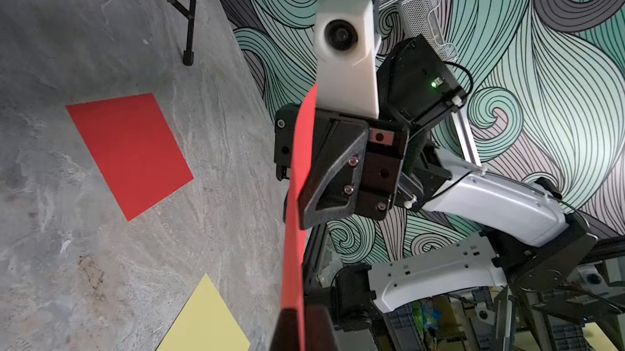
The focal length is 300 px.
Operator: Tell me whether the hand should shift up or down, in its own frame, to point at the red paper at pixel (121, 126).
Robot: Go down.
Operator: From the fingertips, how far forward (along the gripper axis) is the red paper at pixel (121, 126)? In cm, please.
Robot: Around 25.1 centimetres forward.
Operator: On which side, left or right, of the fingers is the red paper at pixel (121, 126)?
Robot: My answer: left.
